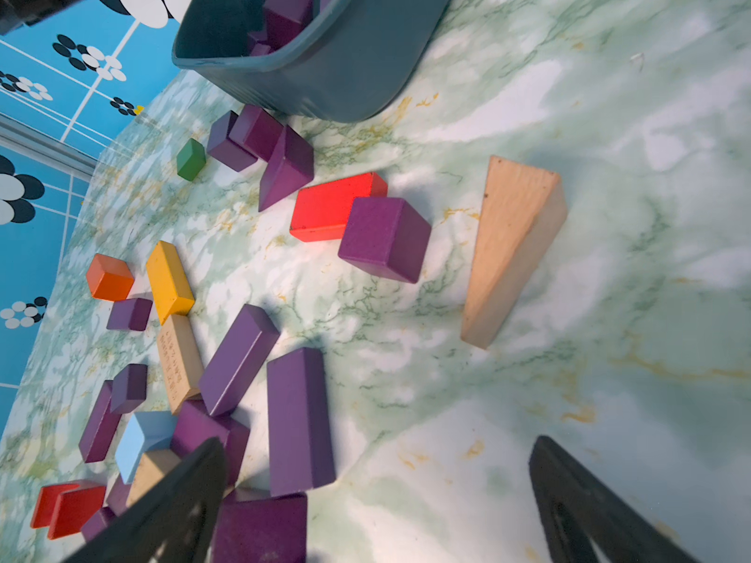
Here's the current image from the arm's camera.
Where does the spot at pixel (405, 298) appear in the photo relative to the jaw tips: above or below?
Above.
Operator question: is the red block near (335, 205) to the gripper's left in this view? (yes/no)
yes
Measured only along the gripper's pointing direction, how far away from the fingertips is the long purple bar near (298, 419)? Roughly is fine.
Approximately 4 cm.
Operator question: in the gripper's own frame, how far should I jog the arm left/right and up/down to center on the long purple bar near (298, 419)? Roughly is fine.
3 cm left and 4 cm down.
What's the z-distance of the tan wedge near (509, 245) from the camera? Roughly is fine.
10 cm.
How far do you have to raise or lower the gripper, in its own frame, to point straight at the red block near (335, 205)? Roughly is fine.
4 cm up.
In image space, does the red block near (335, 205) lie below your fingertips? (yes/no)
No.
